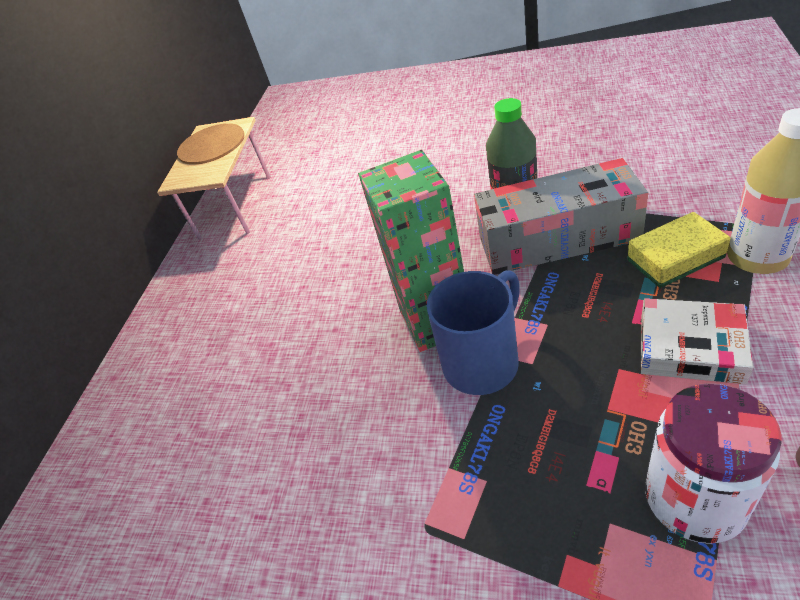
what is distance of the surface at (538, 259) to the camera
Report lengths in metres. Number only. 0.683
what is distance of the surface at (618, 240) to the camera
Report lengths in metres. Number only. 0.676
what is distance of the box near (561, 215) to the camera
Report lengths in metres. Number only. 0.640
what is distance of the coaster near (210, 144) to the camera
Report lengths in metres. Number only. 0.850
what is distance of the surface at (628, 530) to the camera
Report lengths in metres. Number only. 0.465
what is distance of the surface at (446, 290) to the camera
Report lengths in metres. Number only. 0.573
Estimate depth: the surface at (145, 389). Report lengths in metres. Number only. 0.682
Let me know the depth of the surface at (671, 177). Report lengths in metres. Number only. 0.750
